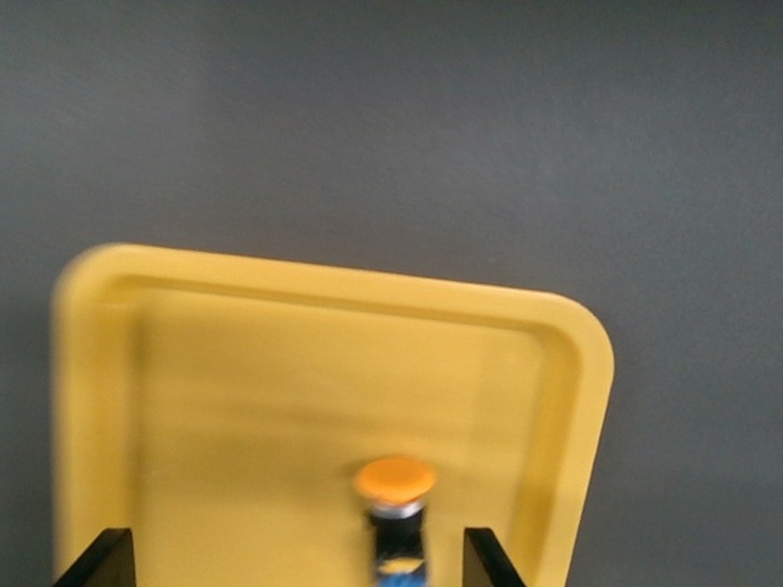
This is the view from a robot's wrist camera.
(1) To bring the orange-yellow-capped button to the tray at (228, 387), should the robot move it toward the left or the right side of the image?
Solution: Left.
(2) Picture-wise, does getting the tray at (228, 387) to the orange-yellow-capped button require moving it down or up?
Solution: Down.
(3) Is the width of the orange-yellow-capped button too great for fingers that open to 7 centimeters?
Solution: No.
